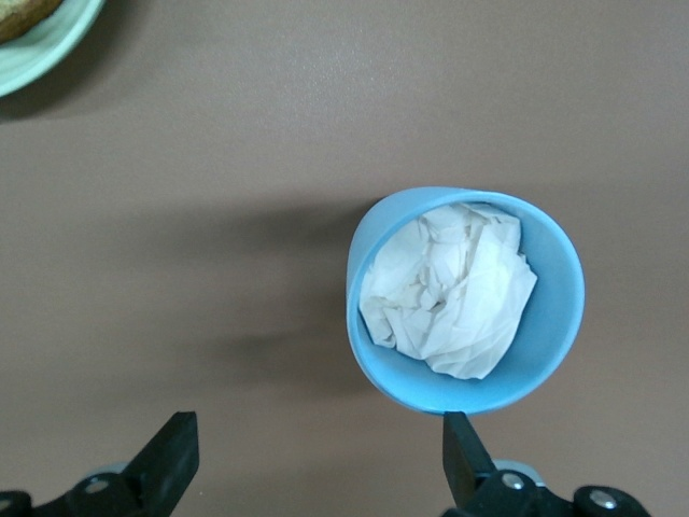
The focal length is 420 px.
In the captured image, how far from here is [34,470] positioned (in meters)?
0.254

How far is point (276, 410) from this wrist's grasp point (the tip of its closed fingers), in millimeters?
103

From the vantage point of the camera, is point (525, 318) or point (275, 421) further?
point (275, 421)

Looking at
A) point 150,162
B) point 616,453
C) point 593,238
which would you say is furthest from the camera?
point 616,453

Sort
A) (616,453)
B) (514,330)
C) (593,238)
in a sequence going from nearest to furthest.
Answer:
(514,330)
(593,238)
(616,453)

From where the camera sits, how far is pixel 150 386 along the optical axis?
0.246m

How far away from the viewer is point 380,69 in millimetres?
211

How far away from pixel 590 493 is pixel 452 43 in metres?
0.200

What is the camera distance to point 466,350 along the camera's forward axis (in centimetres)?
16.6

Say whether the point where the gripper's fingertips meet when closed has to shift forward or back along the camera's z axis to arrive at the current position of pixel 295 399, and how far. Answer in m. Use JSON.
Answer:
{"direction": "forward", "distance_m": 0.092}

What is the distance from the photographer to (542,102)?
8.72 inches

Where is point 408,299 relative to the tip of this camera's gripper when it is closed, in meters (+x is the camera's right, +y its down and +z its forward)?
(0.035, -0.047, 0.009)

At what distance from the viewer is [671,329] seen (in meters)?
0.265

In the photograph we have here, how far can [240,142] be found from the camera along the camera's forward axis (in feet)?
0.703

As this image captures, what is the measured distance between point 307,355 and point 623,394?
212 millimetres

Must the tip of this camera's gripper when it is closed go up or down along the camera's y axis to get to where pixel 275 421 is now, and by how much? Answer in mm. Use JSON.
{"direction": "down", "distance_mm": 37}

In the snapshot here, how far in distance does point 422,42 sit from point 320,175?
0.275 ft

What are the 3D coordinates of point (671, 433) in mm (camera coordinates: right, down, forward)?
(224, 118, 287)

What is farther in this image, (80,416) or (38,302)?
(80,416)

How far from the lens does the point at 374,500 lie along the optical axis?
0.923 ft

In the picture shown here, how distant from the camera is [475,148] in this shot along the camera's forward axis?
0.225 metres

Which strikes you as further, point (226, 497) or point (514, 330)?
point (226, 497)

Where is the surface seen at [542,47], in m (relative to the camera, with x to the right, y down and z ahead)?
(0.101, -0.111, 0.214)

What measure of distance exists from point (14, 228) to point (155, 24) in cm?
12.8

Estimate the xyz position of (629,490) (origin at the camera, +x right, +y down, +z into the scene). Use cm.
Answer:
(20.2, 16.4, 29.8)

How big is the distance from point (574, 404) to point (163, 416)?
263 millimetres

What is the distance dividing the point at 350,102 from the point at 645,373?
10.06 inches
